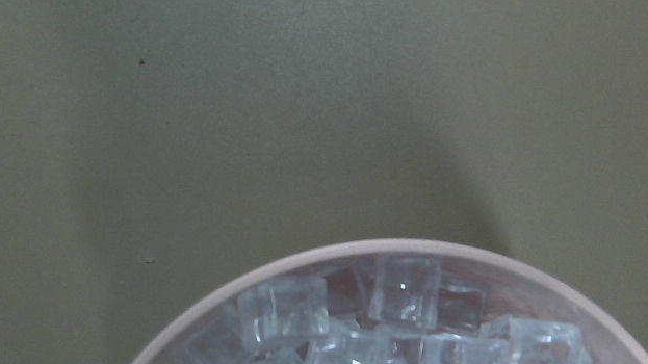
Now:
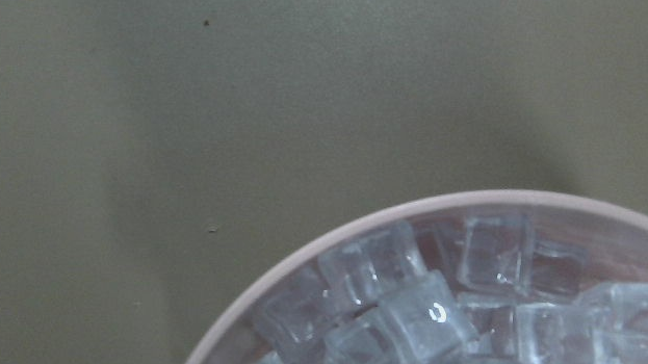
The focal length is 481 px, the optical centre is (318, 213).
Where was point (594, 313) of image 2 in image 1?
[493, 348]
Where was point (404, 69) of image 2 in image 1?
[331, 107]
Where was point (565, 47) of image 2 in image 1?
[481, 88]
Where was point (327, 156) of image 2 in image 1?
[259, 190]
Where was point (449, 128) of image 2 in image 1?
[375, 163]
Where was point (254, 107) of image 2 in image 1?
[188, 143]
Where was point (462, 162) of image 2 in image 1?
[387, 196]
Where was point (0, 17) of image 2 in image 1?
out of view
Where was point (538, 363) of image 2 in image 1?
out of view
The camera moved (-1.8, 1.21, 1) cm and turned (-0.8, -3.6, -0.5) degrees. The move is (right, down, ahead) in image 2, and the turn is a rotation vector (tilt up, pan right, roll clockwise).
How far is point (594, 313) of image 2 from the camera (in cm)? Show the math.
Match in image 1: (493, 348)
Lens distortion: small
With the camera's turn undone = (493, 348) rotated by (0.8, 3.6, 0.5) degrees = (526, 346)
Disparity in x = 526 - 594 = -68 px
Pixels from centre = 526 - 318 = 208 px
Depth = (focal length · move right - pixels from centre · move ahead) / disparity = (481 · (-1.8) - 208 · 1) / (-68) = (-865.8 - 208) / (-68) = -1073.8 / (-68) = 15.8 cm
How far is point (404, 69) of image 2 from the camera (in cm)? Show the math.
Match in image 1: (331, 107)
Lens distortion: small
With the camera's turn undone = (331, 107) rotated by (0.8, 3.6, 0.5) degrees = (362, 100)
Disparity in x = 362 - 404 = -42 px
Pixels from centre = 362 - 318 = 44 px
Depth = (focal length · move right - pixels from centre · move ahead) / disparity = (481 · (-1.8) - 44 · 1) / (-42) = (-865.8 - 44) / (-42) = -909.8 / (-42) = 21.7 cm
